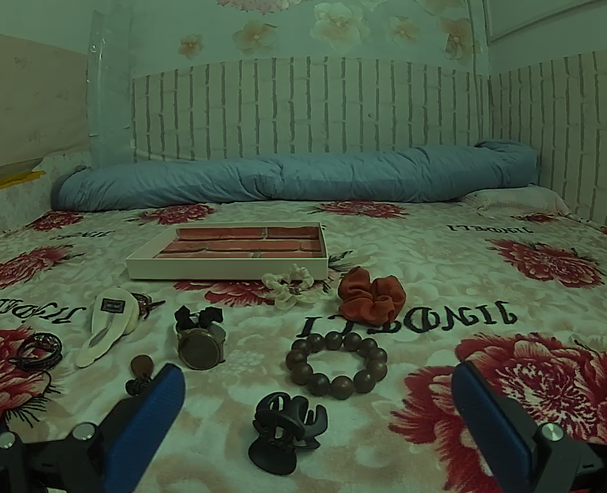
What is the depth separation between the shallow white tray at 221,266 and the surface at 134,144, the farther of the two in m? About 0.973 metres.
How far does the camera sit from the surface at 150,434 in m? The camera is 0.078 metres from the surface at 150,434.
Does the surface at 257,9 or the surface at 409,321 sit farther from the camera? That's the surface at 257,9.
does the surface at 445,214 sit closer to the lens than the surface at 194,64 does yes
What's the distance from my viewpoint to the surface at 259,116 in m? 1.424 metres, roughly.
